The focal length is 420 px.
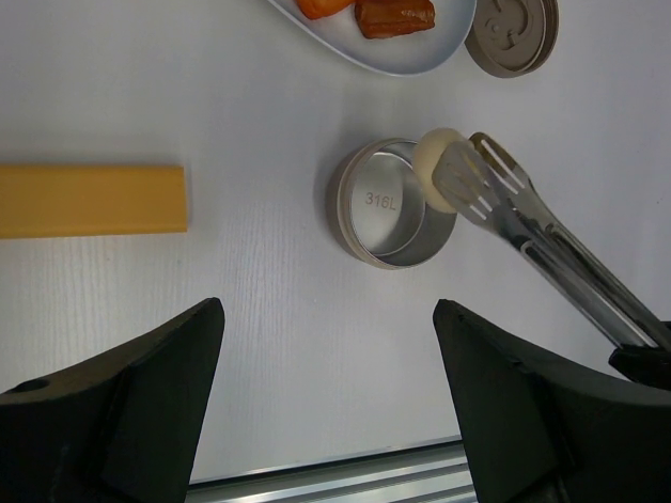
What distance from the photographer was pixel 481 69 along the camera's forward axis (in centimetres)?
43.6

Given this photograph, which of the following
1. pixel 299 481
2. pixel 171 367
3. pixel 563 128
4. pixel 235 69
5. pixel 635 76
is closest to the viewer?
pixel 171 367

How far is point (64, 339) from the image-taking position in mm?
318

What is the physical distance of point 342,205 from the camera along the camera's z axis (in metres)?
0.35

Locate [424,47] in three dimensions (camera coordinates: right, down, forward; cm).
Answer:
(8.4, -19.1, 38.9)

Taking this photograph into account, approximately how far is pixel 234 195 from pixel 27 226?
0.485 feet

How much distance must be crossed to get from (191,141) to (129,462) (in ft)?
0.98

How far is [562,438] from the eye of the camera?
6.8cm

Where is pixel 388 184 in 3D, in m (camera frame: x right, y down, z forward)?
(0.052, -0.066, 0.408)

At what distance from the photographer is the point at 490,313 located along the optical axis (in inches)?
18.67

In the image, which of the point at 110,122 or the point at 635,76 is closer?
the point at 110,122

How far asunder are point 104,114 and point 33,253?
0.12 metres

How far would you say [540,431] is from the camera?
7.5 centimetres

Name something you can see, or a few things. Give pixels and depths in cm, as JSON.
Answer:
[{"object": "lid", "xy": [512, 32], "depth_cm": 43.9}]

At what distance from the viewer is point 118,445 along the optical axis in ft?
0.25

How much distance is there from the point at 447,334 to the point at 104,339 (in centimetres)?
29.6

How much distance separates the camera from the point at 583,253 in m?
0.26

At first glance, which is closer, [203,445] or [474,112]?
[203,445]
